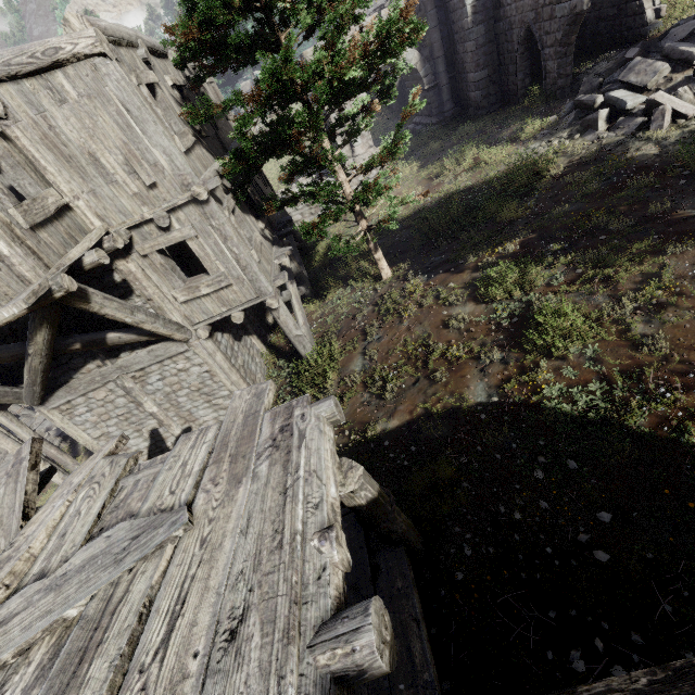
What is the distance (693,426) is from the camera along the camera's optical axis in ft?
15.4

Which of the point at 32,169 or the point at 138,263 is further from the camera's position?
the point at 138,263

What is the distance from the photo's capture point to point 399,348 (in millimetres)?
8789

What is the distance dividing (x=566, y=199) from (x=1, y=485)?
40.9 ft

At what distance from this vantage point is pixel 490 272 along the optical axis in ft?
28.9

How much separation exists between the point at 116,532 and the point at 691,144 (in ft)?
41.4

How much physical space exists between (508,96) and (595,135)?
8487 millimetres

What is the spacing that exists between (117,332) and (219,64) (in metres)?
6.86

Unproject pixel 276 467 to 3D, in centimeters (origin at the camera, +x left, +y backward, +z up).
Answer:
(56, -273, -94)

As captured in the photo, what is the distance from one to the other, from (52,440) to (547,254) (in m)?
21.2

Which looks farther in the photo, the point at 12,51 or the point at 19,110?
the point at 19,110

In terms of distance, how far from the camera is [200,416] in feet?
34.6

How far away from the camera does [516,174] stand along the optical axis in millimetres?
11594

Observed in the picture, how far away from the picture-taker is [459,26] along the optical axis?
54.6ft

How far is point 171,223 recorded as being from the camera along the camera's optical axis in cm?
754

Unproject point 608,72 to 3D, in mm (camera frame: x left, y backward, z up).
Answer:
(-9447, -12570, 9958)

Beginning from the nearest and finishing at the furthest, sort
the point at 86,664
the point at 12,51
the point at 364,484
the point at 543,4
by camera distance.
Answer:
the point at 86,664
the point at 364,484
the point at 12,51
the point at 543,4

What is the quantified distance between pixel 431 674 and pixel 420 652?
7.9 inches

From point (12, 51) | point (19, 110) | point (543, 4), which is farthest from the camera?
point (543, 4)

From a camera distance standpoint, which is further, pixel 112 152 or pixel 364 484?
pixel 112 152

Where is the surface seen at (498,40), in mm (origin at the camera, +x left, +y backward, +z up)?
(-7023, -16109, 14222)

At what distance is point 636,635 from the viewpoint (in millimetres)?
3748

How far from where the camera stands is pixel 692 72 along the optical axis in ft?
31.1
